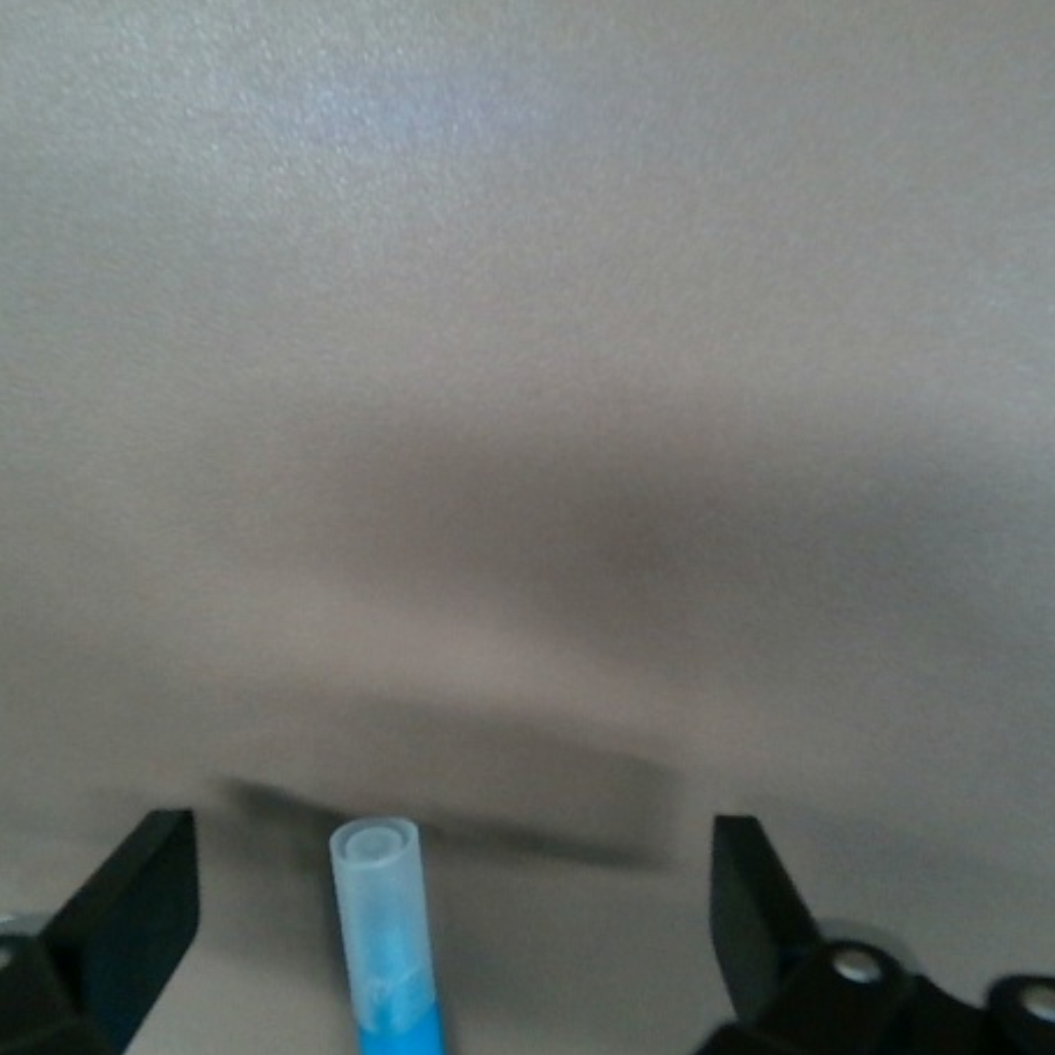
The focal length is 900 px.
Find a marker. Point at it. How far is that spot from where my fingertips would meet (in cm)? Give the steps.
Where the fingertips would meet: at (464, 840), depth ≈ 16.4 cm
Marker: at (375, 851), depth ≈ 15.9 cm
Ahead = object depth − fingertip depth = 15.9 − 16.4 = -0.5 cm
Right of the fingertips ≈ -1.6 cm
Down from the fingertips ≈ 0.0 cm
Straight-line distance = √(ahead² + right² + down²) = √((-0.5)² + (-1.6)² + 0.0²) = 1.7 cm
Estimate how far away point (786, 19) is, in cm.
13.0
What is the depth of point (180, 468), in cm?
14.9
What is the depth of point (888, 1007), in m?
0.10
